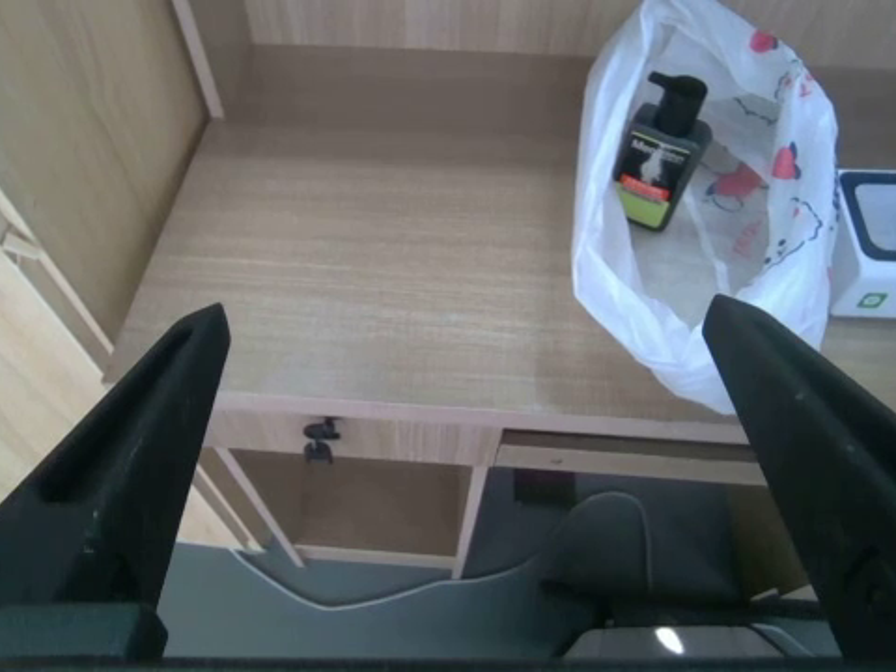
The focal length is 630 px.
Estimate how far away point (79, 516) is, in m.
0.079
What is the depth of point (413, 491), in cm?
99.5
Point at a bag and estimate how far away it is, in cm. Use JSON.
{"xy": [745, 243], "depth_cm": 52.3}
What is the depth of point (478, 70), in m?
0.677
